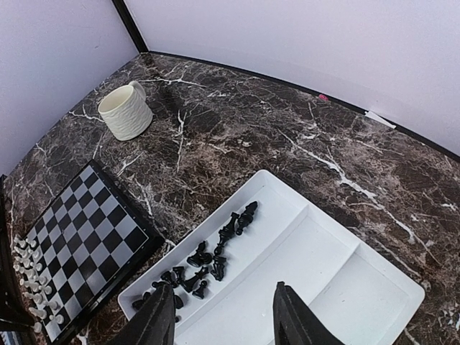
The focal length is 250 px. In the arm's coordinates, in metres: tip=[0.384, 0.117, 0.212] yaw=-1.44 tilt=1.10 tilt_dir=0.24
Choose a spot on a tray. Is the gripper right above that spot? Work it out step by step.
Tray: at (363, 298)
Where the gripper would land: (264, 318)
Error right in the picture ≈ 0.118 m
Error up in the picture ≈ 0.006 m
Picture right, in the arm's axes = (cos(yaw), sin(yaw)) = (cos(-1.44), sin(-1.44)) = (0.130, -0.991)
Picture up, in the arm's axes = (-sin(yaw), cos(yaw)) = (0.991, 0.130)
Move = error right × picture right + error up × picture up = 0.118 × (0.130, -0.991) + 0.006 × (0.991, 0.130) = (0.021, -0.116) m
New position = tip + move = (0.384, 0.117) + (0.021, -0.116) = (0.405, 0.001) m
Distance to move = √(0.021² + (-0.116)²) = 0.118 m
Lined up (within 0.02 m)? 0.118 ≥ 0.02, so no
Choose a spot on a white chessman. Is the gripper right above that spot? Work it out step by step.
White chessman: at (39, 313)
Where the gripper would land: (264, 318)
Error right in the picture ≈ -0.358 m
Error up in the picture ≈ -0.029 m, ignoring height (the point only appears above the landing spot because of the viewpoint)
Picture right, in the arm's axes = (cos(yaw), sin(yaw)) = (cos(-1.44), sin(-1.44)) = (0.130, -0.991)
Picture up, in the arm's axes = (-sin(yaw), cos(yaw)) = (0.991, 0.130)
Move = error right × picture right + error up × picture up = -0.358 × (0.130, -0.991) + (-0.029) × (0.991, 0.130) = (-0.075, 0.351) m
New position = tip + move = (0.384, 0.117) + (-0.075, 0.351) = (0.309, 0.468) m
Distance to move = √((-0.075)² + 0.351²) = 0.359 m
Lined up (within 0.02 m)? 0.359 ≥ 0.02, so no
